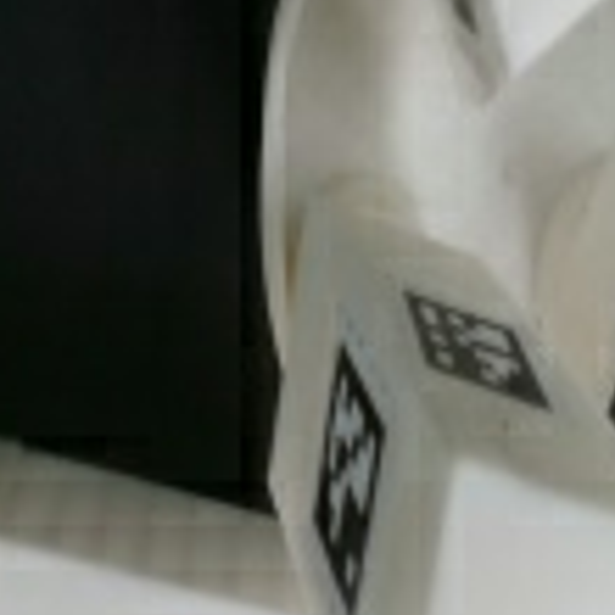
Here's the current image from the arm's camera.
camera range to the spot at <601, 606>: 0.119 m
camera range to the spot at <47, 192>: 0.208 m
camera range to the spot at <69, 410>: 0.216 m
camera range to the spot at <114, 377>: 0.215 m
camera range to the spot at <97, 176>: 0.207 m
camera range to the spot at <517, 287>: 0.204 m
